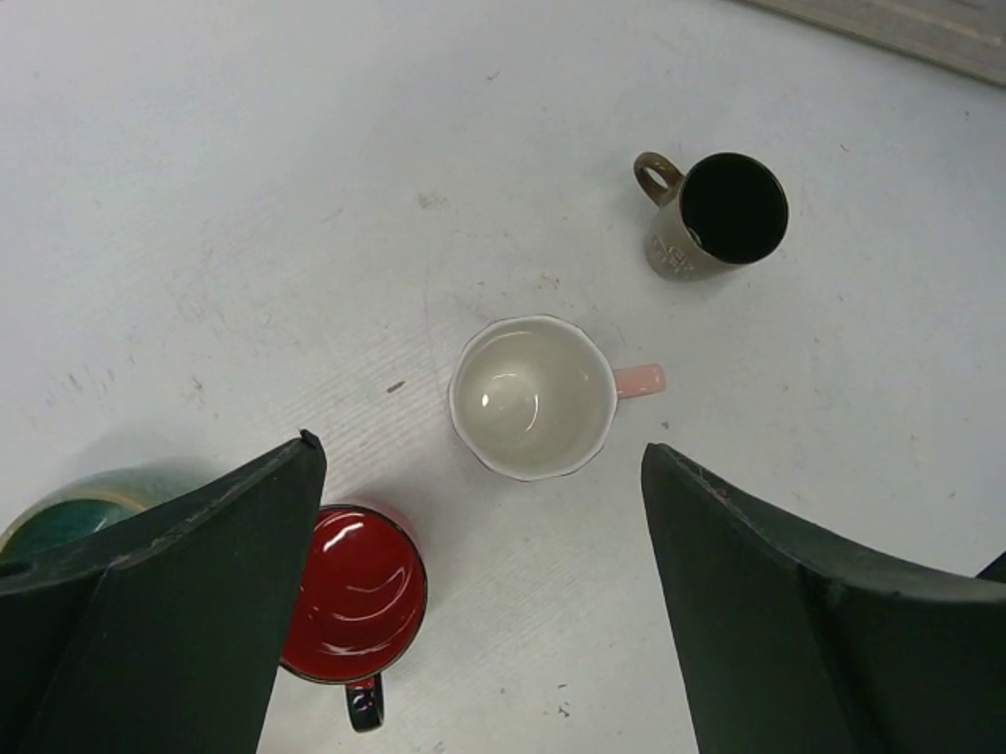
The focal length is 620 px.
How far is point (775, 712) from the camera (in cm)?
7.7
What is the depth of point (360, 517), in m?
0.33
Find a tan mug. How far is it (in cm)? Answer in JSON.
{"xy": [720, 220], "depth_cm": 37.9}
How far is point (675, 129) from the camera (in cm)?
44.7
